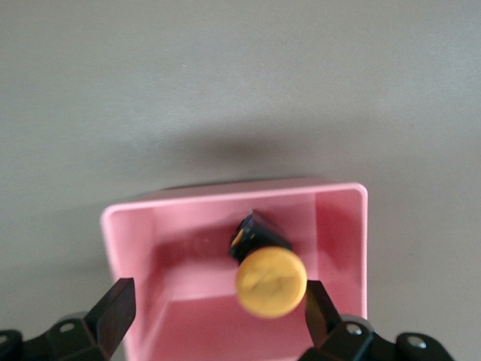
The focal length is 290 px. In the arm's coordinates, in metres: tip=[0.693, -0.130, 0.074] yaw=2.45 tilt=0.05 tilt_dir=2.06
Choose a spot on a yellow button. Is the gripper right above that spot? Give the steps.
Yellow button: at (271, 280)
Spot straight below the gripper: (223, 243)
Gap right in the picture ≈ 0.026 m
Gap up in the picture ≈ 0.007 m (measured in the arm's xy plane; from this camera angle, the point appears below the landing spot)
Picture right, in the arm's axes = (cos(yaw), sin(yaw)) = (cos(2.45), sin(2.45)) = (-0.770, 0.638)
Picture up, in the arm's axes = (-sin(yaw), cos(yaw)) = (-0.638, -0.770)
Move = gap right × picture right + gap up × picture up = 0.026 × (-0.770, 0.638) + 0.007 × (-0.638, -0.770) = (-0.024, 0.011) m
Target = tip + move = (0.693, -0.130) + (-0.024, 0.011) = (0.669, -0.119) m
Length of the move = √((-0.024)² + 0.011²) = 0.026 m
Lined up (within 0.02 m)? 0.026 ≥ 0.02, so no
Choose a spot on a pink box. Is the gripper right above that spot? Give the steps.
Pink box: at (167, 238)
Spot straight below the gripper: (223, 243)
Gap right in the picture ≈ -0.045 m
Gap up in the picture ≈ 0.006 m
Picture right, in the arm's axes = (cos(yaw), sin(yaw)) = (cos(2.45), sin(2.45)) = (-0.770, 0.638)
Picture up, in the arm's axes = (-sin(yaw), cos(yaw)) = (-0.638, -0.770)
Move = gap right × picture right + gap up × picture up = -0.045 × (-0.770, 0.638) + 0.006 × (-0.638, -0.770) = (0.031, -0.033) m
Target = tip + move = (0.693, -0.130) + (0.031, -0.033) = (0.724, -0.163) m
Length of the move = √(0.031² + (-0.033)²) = 0.045 m
Lined up (within 0.02 m)? 0.045 ≥ 0.02, so no
